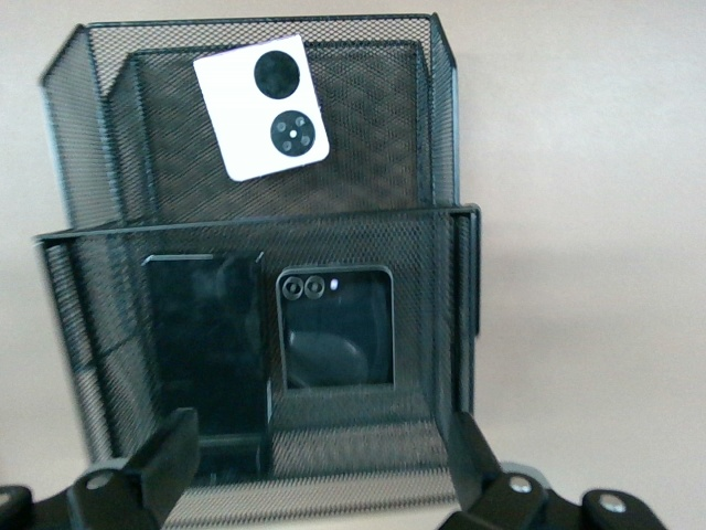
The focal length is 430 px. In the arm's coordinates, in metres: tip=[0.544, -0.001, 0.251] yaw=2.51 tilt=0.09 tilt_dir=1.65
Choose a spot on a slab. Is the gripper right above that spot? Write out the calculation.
Slab: at (205, 342)
Going straight down, the gripper lands at: (327, 284)
Error right in the image ≈ -0.077 m
Error up in the image ≈ -0.007 m
Image right, in the arm's axes = (cos(yaw), sin(yaw)) = (cos(2.51), sin(2.51)) = (-0.807, 0.590)
Image up, in the arm's axes = (-sin(yaw), cos(yaw)) = (-0.590, -0.807)
Move = error right × image right + error up × image up = -0.077 × (-0.807, 0.590) + (-0.007) × (-0.590, -0.807) = (0.066, -0.040) m
New position = tip + move = (0.544, -0.001) + (0.066, -0.040) = (0.610, -0.041) m
Distance to move = √(0.066² + (-0.040)²) = 0.077 m
Lined up (within 0.02 m)? 0.077 ≥ 0.02, so no
